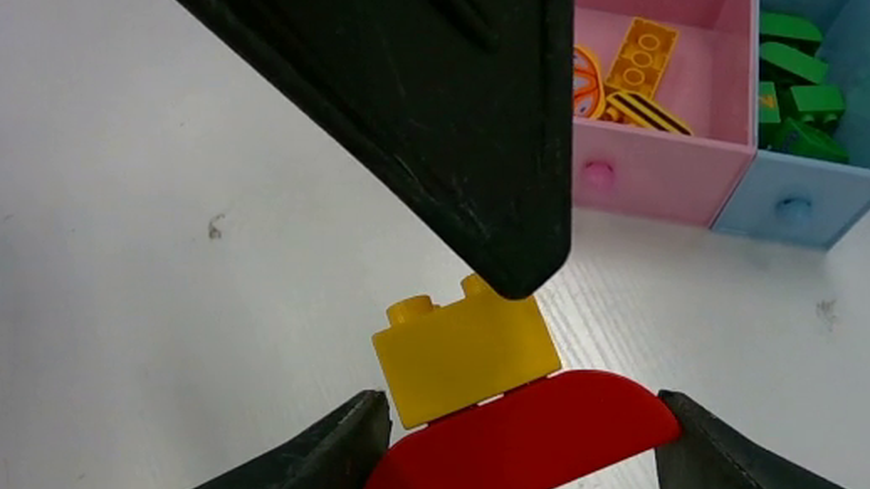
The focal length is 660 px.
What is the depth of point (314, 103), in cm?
8.4
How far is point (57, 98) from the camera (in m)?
0.409
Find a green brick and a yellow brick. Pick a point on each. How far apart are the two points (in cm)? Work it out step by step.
Green brick: pixel (798, 138), depth ≈ 38.3 cm
Yellow brick: pixel (450, 357), depth ≈ 12.4 cm
Difference across the image ≈ 20.7 cm
Depth difference = 38.3 − 12.4 = 25.9 cm
Straight-line distance = √(difference across the image² + depth difference²) = √(20.7² + 25.9²) = 33.2 cm
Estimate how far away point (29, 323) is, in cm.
34.8
